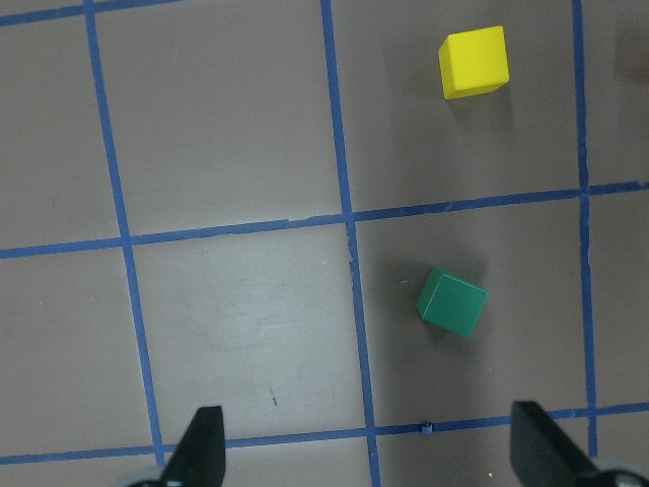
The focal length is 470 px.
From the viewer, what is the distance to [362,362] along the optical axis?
51.2 cm

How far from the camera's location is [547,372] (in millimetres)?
506

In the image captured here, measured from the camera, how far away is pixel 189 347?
0.52 m

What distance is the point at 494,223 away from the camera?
48.8 cm

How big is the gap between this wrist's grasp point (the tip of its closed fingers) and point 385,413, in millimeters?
384

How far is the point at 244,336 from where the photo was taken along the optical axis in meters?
0.51

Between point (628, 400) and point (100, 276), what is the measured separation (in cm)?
58.7

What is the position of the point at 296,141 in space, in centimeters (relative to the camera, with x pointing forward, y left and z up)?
(48.5, 3.1, 10.7)

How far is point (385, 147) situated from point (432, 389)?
0.868 ft

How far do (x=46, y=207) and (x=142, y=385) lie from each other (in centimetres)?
21.9

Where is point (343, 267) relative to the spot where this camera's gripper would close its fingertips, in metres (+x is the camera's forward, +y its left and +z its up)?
(0.339, -0.005, 0.034)

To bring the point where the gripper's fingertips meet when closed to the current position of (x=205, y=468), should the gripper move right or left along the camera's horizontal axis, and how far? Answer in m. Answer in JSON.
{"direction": "left", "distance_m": 0.044}

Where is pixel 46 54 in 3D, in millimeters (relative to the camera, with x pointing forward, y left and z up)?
(482, 289, 197)

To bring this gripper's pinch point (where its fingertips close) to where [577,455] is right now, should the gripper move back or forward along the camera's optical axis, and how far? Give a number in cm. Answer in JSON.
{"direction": "back", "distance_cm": 4.8}

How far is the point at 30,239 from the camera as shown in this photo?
1.665ft

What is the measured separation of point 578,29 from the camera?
1.515 feet

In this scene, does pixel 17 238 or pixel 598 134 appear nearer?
pixel 598 134

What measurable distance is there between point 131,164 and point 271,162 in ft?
0.48

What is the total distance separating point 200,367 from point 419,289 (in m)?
0.26

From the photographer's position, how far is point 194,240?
50.2 cm

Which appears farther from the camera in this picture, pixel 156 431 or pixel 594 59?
pixel 156 431

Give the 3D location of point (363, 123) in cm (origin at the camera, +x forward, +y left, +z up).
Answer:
(48.0, -3.7, 12.5)

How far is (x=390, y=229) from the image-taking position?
49.3 centimetres

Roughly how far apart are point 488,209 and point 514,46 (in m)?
0.16

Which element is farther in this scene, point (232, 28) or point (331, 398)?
point (331, 398)
